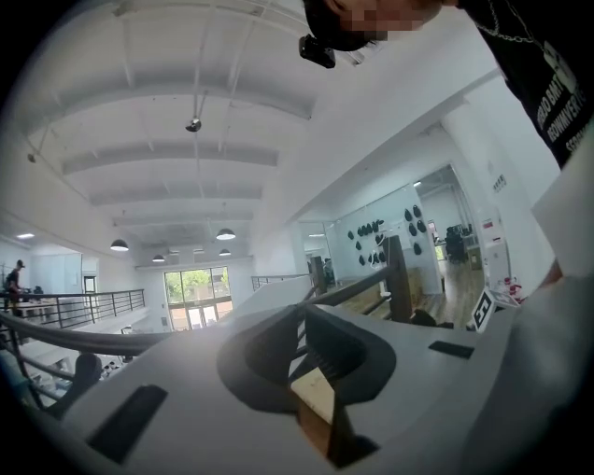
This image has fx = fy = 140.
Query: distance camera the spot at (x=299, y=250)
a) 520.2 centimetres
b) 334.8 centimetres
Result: b)
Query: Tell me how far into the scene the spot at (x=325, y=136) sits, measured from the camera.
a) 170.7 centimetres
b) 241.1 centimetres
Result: a)
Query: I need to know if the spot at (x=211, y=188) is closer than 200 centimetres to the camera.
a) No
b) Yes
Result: a)
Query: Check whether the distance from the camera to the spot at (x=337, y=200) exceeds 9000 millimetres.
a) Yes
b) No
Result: b)
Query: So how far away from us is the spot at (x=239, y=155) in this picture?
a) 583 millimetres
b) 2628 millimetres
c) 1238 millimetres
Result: b)
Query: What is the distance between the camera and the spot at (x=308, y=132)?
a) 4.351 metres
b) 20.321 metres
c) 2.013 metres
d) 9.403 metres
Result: c)
